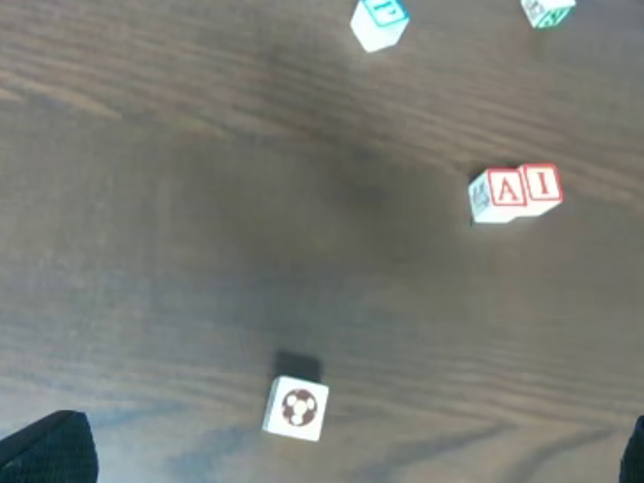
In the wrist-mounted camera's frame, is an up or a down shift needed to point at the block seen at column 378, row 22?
Up

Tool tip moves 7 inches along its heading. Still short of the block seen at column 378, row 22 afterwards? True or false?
True

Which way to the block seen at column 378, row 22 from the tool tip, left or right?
Right

